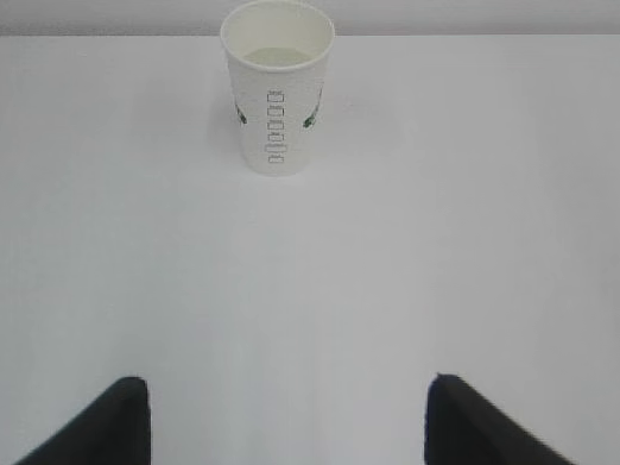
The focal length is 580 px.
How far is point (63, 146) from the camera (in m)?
0.524
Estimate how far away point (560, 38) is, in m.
0.628
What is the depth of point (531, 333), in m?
0.406
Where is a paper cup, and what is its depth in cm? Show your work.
Pixel: (278, 41)
Edge pixels: (230, 77), (321, 96)
Size in pixels = sqrt((321 - 230)**2 + (96 - 77)**2) = 93 px
Physical size ~ 6.9 cm
Distance from the camera = focal length * physical size / size in pixels = 580 * 6.9 / 93 = 43.0 cm
